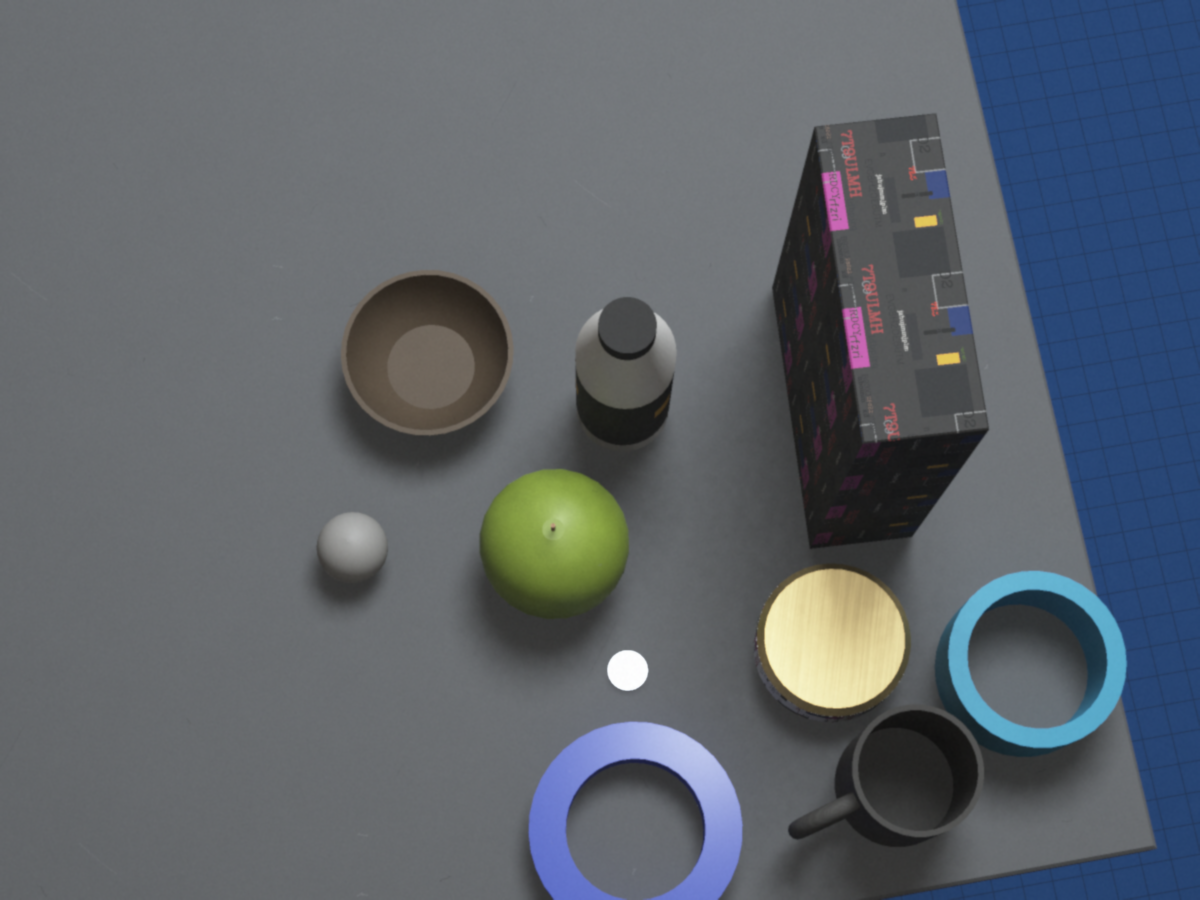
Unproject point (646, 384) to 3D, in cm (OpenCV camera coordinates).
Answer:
(2.4, -3.4, 113.3)

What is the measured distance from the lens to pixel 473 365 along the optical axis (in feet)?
4.116

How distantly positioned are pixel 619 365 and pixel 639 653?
188mm

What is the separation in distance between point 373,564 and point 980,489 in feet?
1.147

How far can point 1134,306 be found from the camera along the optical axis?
7.413 ft

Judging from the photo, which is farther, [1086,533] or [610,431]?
[1086,533]

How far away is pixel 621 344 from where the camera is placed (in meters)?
1.097

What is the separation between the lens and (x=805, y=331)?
3.763 feet

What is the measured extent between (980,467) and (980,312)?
9.4 centimetres

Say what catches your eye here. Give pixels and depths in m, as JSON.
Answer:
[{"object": "ball", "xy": [352, 547], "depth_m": 1.192}, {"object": "box", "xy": [876, 332], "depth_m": 1.008}]

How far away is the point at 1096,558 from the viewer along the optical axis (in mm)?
2194

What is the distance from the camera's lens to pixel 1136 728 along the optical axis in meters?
2.152

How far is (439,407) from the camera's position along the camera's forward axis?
49.15 inches

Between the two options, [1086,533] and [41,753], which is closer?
[41,753]

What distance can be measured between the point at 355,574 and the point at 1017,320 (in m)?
0.413

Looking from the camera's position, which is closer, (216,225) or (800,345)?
(800,345)

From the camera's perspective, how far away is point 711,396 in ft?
4.118

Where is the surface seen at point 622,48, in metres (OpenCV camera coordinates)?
(0.014, -0.243, 1.308)
